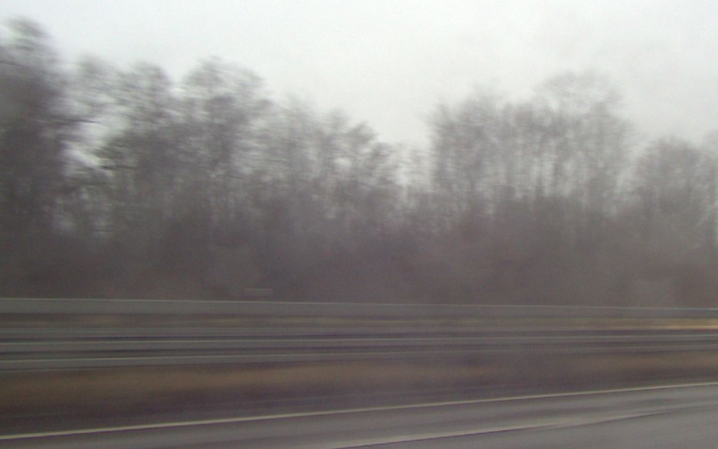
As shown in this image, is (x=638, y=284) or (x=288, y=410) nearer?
(x=288, y=410)

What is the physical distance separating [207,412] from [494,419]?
11.4ft

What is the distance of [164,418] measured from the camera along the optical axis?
8424mm

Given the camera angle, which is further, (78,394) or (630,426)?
(78,394)

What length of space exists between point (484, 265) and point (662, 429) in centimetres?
3198

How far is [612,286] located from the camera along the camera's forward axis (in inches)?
1744

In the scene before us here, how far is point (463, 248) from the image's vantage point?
40078 mm

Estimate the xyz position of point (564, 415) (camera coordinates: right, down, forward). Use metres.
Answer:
(2.42, 2.15, 8.11)

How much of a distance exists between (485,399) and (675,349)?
5.24 m

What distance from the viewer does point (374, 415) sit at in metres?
9.95

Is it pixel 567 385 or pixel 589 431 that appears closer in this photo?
pixel 589 431

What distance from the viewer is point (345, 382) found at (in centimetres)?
981

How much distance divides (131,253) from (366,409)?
27.2 m

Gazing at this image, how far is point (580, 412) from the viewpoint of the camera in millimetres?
8418

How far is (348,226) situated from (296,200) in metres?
5.22

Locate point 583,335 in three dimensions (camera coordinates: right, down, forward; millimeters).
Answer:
(4205, 1980, 12954)

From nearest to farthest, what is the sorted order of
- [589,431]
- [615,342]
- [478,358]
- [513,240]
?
[589,431]
[478,358]
[615,342]
[513,240]

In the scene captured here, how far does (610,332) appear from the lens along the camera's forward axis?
13.2m

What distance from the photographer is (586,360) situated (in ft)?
39.4

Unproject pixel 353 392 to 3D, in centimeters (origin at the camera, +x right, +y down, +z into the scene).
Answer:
(-7, 222, 971)

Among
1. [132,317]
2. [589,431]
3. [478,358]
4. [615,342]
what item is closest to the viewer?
[589,431]

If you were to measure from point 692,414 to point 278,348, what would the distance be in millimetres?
5511

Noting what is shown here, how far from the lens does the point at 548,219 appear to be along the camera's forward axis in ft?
164
